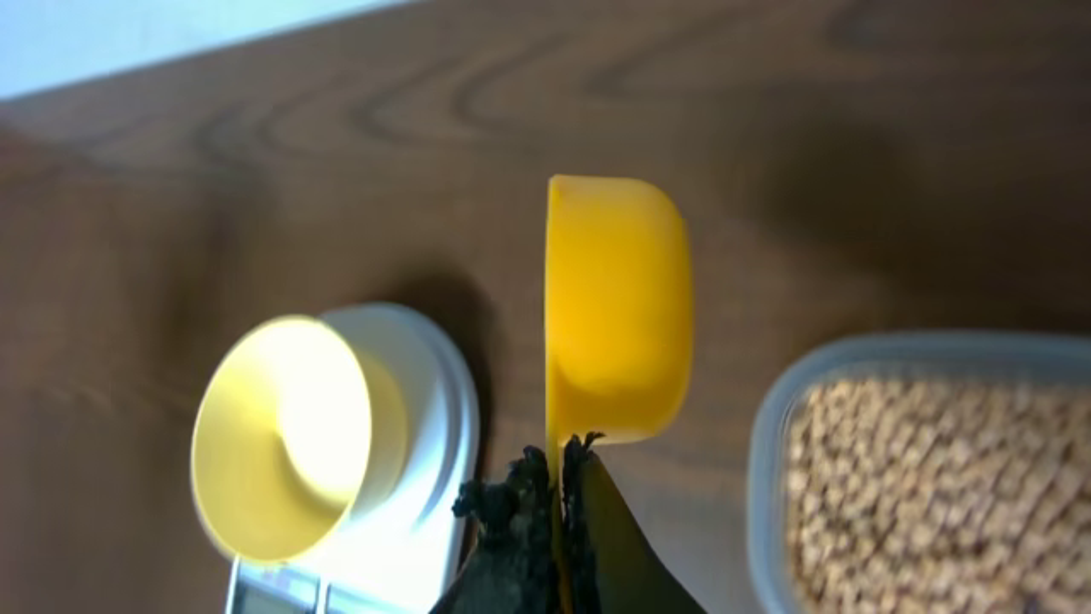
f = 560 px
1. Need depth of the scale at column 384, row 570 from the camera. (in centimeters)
~29.8 cm
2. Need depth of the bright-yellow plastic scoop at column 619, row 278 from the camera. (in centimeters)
~10.2 cm
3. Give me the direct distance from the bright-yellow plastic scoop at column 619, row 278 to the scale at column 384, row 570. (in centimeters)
~26.5 cm
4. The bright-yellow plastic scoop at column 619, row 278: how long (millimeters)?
~53 mm
